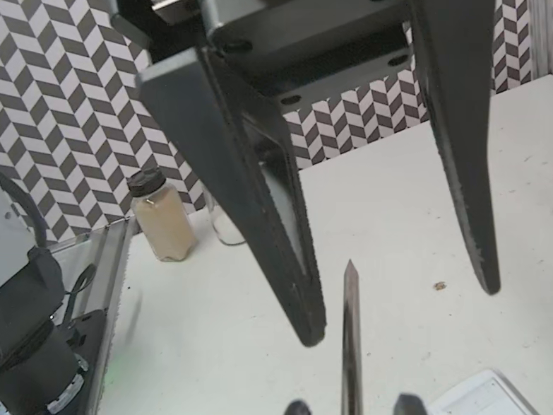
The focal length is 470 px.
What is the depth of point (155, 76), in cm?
11.1
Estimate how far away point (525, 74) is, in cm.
85.5
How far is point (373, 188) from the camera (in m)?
0.626
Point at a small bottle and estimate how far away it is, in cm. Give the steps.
Position in the image: (162, 221)
Endpoints: (141, 170), (181, 260)
Size in the image = sqrt((181 - 141)**2 + (260 - 170)**2) = 98 px
Actual size ~ 11.7 cm
Depth = focal length * actual size / size in the image = 470 * 11.7 / 98 = 56.1 cm
